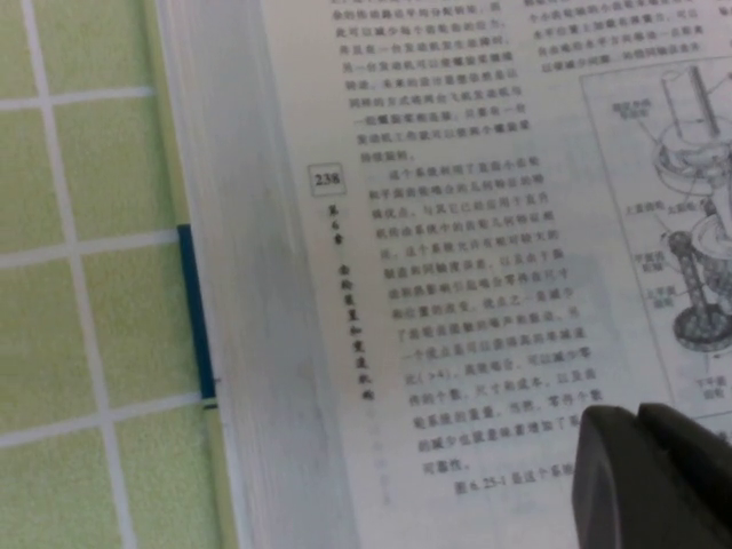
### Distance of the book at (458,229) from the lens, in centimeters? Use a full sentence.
The distance between the lens and the book at (458,229) is 19.1 cm.

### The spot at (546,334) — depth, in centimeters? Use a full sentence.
Measured from the camera, the spot at (546,334) is 18.4 cm away.

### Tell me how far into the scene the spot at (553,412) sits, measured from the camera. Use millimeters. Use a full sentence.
From the lens, the spot at (553,412) is about 178 mm away.

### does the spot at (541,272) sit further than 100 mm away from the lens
Yep.

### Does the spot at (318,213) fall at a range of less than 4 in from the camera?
Nope.

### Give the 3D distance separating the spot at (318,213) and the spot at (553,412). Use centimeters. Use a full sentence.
The Euclidean distance from the spot at (318,213) to the spot at (553,412) measures 8.1 cm.

